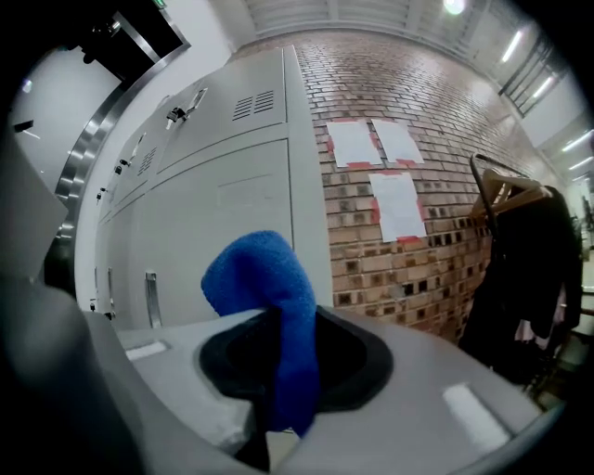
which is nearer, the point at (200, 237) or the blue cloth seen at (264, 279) the blue cloth seen at (264, 279)
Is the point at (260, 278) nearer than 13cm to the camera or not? Yep
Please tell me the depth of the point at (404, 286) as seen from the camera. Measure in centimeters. That's 46.4cm.
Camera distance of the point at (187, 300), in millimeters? Approximately 137mm.
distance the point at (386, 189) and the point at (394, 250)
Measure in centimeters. Around 25.8cm, point to point.
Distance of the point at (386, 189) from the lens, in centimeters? Close to 52.7cm.
